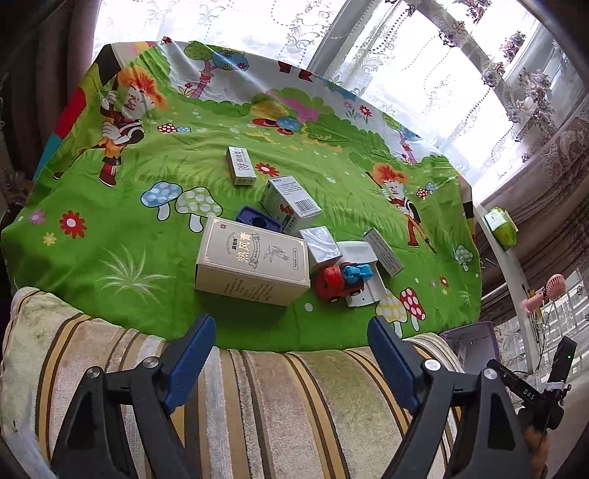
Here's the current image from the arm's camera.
Input: Where is the green cartoon cloth at (107, 235) vertically in the frame compared to the striped cushion at (317, 413), up or down? Return JSON.
Output: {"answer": "up"}
Input: Tell me whether the striped cushion at (317, 413) has to head closer to the camera or farther from the camera to reach the large beige box at (244, 261). Return JSON.
Output: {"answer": "farther"}
Input: With the wrist camera held in place, toward which side should the green cartoon cloth at (107, 235) be moved to centre it horizontally in the image? Return JSON.
Output: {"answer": "right"}
Input: Locate the green cartoon cloth at (107, 235) first; is the striped cushion at (317, 413) on its left or right side in the image? Return JSON.
Output: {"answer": "right"}
